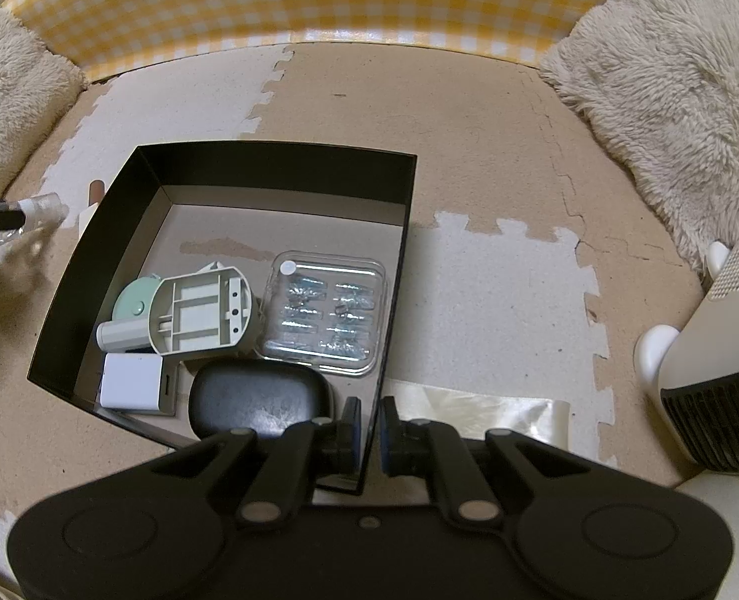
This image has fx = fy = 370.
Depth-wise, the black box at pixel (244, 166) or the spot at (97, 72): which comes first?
the black box at pixel (244, 166)
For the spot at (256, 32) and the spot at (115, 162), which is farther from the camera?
the spot at (256, 32)
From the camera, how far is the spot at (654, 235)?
26 cm
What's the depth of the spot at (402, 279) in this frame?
24 cm
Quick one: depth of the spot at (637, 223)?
27 cm
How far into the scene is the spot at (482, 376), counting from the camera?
21 cm
